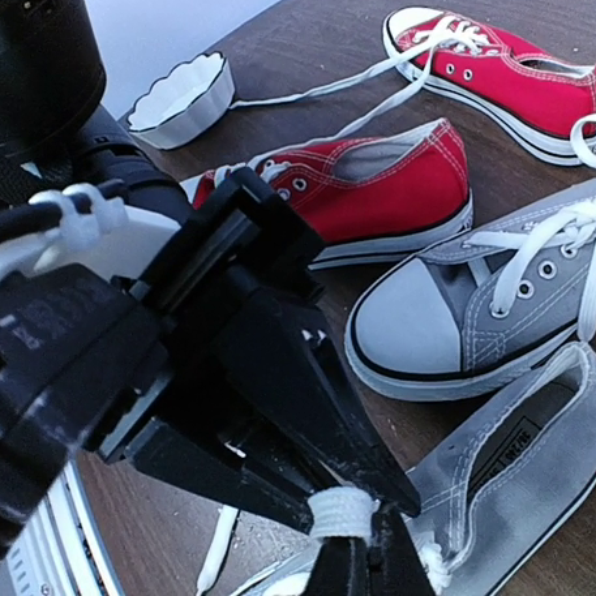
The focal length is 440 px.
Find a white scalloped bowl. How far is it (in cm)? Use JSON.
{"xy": [188, 112], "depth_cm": 41.4}
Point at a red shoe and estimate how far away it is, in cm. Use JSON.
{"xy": [378, 197], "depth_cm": 25.9}
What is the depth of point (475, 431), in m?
0.160
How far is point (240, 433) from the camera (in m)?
0.120
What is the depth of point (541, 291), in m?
0.200
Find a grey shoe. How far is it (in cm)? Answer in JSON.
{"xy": [515, 471], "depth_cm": 16.1}
